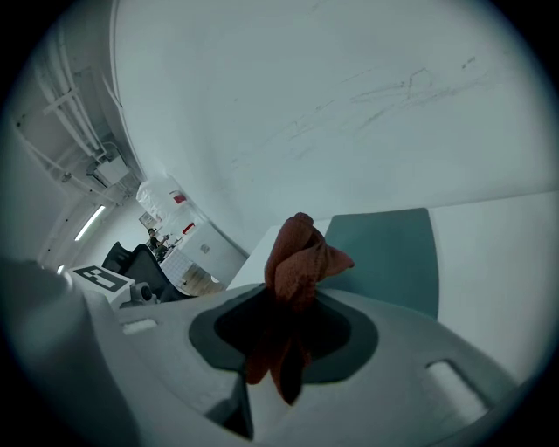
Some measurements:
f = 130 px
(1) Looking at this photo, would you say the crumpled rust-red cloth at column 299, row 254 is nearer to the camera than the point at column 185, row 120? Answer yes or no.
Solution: yes
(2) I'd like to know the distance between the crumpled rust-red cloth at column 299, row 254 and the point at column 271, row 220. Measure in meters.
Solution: about 0.332 meters
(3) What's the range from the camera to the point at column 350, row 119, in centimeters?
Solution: about 13.9 centimeters
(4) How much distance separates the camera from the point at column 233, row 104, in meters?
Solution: about 0.202 meters
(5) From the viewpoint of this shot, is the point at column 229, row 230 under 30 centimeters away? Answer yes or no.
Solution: no
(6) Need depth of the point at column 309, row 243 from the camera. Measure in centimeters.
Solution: about 10.9 centimeters
